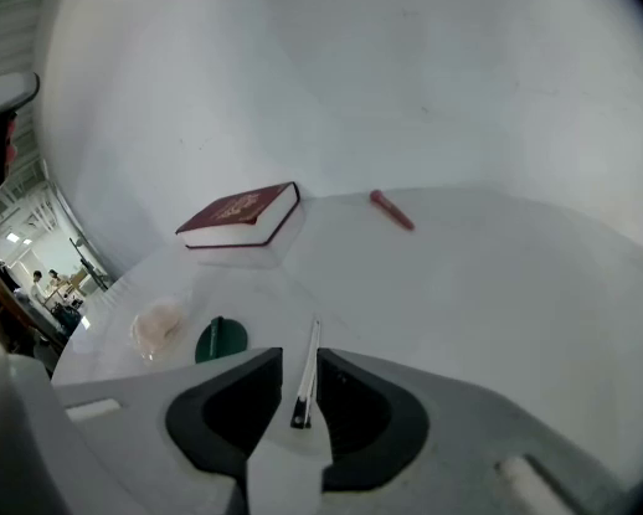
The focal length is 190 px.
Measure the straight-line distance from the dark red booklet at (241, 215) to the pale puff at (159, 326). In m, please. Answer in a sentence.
The vector from the dark red booklet at (241, 215) to the pale puff at (159, 326) has a length of 0.191 metres.
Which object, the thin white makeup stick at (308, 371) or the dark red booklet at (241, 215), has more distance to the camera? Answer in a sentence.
Comparing the thin white makeup stick at (308, 371) with the dark red booklet at (241, 215), the object at greater depth is the dark red booklet.
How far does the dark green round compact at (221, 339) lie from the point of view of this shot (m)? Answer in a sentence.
Seen from the camera, the dark green round compact at (221, 339) lies at a depth of 0.142 metres.
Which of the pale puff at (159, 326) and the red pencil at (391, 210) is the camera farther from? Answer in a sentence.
Between the red pencil at (391, 210) and the pale puff at (159, 326), the one that lies farther from the camera is the red pencil.
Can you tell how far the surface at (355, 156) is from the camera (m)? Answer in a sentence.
The range from the camera to the surface at (355, 156) is 0.288 metres.
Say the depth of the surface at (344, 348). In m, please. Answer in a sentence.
The range from the camera to the surface at (344, 348) is 0.134 metres.
